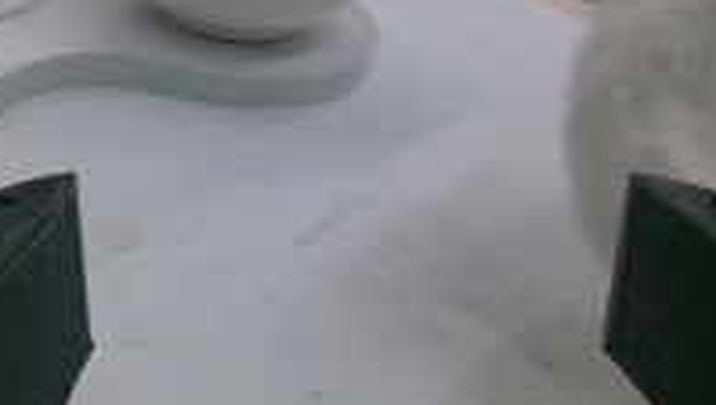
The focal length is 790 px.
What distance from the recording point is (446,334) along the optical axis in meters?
0.255

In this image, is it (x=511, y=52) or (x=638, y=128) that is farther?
(x=511, y=52)

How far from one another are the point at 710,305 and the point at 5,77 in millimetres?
269

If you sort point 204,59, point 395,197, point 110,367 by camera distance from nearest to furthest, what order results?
point 110,367 < point 395,197 < point 204,59

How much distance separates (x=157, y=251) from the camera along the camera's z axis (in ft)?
0.815

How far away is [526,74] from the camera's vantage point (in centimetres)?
45.8

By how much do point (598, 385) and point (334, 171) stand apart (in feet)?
0.416

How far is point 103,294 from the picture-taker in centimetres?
22.6

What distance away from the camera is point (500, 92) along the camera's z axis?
1.399 feet

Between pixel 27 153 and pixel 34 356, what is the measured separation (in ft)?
0.691

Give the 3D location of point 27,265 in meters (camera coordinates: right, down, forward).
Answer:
(-0.035, 0.007, 0.081)

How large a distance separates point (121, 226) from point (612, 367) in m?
0.168

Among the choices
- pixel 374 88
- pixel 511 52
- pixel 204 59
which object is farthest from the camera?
pixel 511 52

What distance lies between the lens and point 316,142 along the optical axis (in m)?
0.333

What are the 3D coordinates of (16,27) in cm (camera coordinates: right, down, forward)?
(-14.5, -7.5, 32.2)

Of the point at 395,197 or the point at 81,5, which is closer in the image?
the point at 395,197

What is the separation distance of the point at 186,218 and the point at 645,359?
19.0 cm

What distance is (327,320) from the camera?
244mm

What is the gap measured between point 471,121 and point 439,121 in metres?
0.019

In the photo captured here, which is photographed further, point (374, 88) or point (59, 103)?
point (374, 88)

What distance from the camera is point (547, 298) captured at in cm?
28.5

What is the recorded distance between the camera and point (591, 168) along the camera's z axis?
9.14 inches

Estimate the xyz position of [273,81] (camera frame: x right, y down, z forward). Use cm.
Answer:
(-3.8, -5.3, 34.1)
